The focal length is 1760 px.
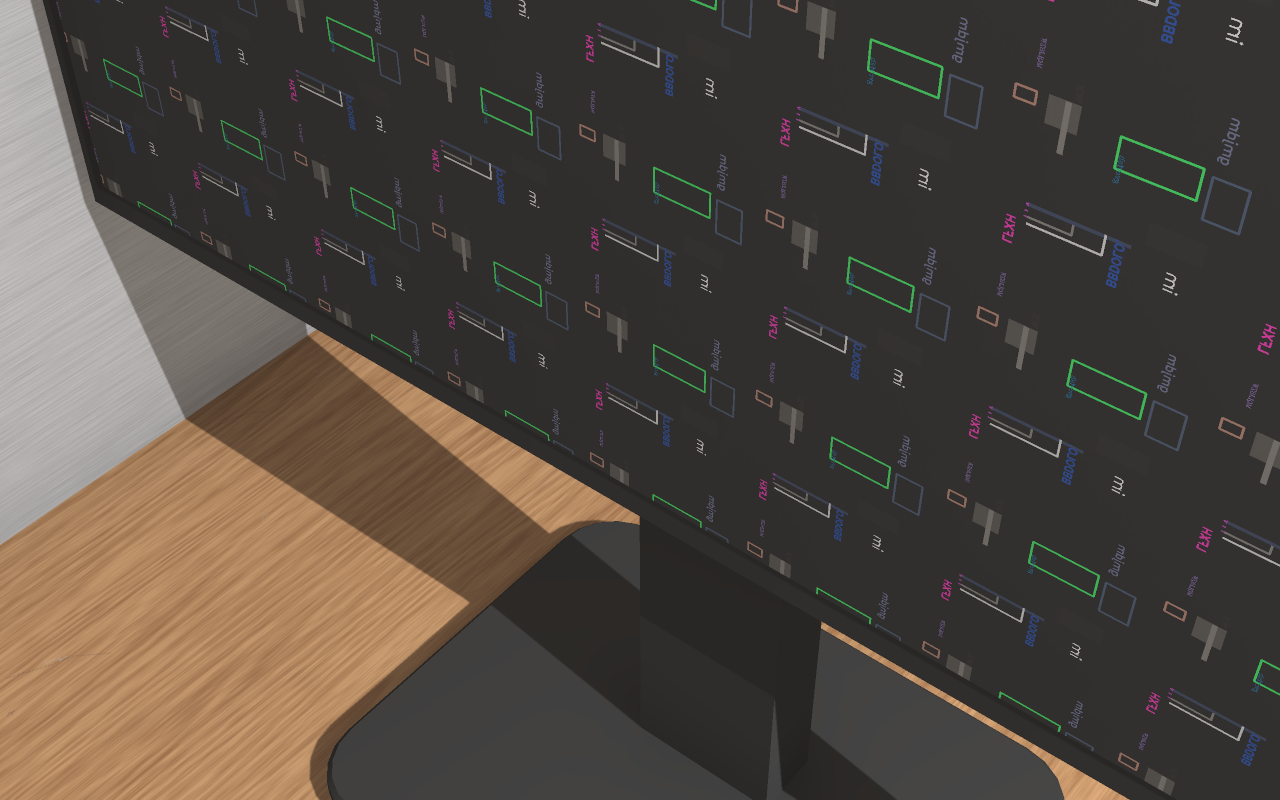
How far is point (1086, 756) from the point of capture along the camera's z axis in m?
0.464

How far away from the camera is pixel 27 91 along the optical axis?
62.4 centimetres

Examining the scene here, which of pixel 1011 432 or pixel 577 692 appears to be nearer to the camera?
pixel 1011 432

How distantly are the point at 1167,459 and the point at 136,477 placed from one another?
18.84 inches

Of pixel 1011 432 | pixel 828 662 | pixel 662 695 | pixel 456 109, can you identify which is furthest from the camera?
pixel 828 662

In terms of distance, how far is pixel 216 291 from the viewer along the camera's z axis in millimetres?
745

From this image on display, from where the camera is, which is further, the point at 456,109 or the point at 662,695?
the point at 662,695

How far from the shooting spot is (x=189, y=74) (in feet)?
1.855

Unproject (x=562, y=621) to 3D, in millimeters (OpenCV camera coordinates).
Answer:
(-29, 84, 666)

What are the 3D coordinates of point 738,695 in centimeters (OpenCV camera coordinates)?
(3.2, 9.7, 57.6)

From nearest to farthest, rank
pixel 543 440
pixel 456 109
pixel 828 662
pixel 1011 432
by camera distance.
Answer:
pixel 1011 432
pixel 456 109
pixel 543 440
pixel 828 662

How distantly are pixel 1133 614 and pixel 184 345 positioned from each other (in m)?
0.453

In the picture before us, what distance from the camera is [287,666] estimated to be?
66.4cm

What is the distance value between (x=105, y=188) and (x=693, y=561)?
0.267m

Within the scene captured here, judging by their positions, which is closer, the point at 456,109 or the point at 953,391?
the point at 953,391

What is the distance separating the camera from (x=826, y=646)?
657 mm

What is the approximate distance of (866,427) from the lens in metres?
0.448

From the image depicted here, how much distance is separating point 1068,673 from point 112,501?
0.430 m

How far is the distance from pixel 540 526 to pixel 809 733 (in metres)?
0.160

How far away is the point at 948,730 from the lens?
62.9 cm

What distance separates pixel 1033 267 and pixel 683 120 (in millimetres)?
96

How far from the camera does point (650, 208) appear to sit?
456 mm

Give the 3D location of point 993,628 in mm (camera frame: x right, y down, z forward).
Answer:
(92, 60, 459)
